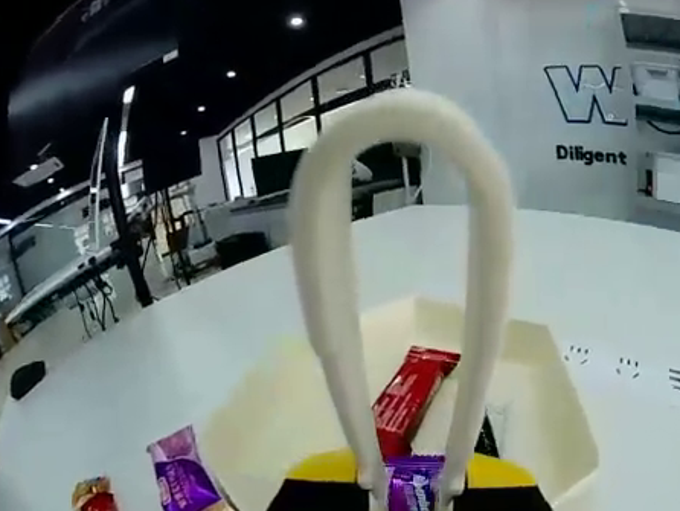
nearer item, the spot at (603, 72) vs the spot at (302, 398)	The spot at (302, 398).
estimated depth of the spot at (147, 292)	68.1 cm.
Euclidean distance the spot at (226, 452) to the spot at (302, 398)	6.6 cm.
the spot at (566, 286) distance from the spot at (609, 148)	238.1 cm.
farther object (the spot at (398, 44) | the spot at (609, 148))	The spot at (398, 44).
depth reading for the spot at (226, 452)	14.4 cm.
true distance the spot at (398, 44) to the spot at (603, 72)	236.8 cm.
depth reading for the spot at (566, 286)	28.7 cm.
